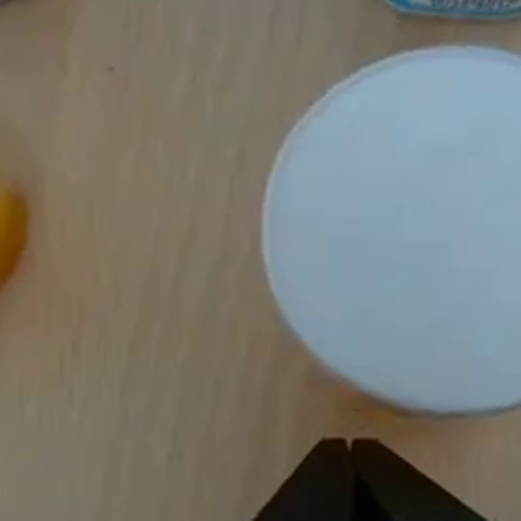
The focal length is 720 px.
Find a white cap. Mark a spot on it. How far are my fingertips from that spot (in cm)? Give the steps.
Where the fingertips would meet: at (361, 479), depth ≈ 11.0 cm
White cap: at (458, 225), depth ≈ 8.0 cm
Ahead = object depth - fingertip depth = 8.0 - 11.0 = -3.0 cm
Right of the fingertips ≈ 0.8 cm
Down from the fingertips ≈ -3.4 cm
Distance = √(ahead² + right² + down²) = √((-3.0)² + 0.8² + (-3.4)²) = 4.6 cm
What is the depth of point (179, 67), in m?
0.16
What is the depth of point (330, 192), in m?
0.08
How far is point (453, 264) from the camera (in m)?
0.08
